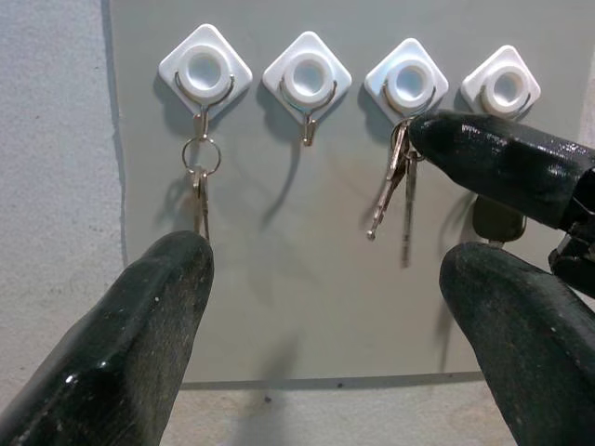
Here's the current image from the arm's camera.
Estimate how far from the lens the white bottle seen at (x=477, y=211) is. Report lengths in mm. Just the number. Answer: Not visible
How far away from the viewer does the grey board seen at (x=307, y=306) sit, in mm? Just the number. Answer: 248
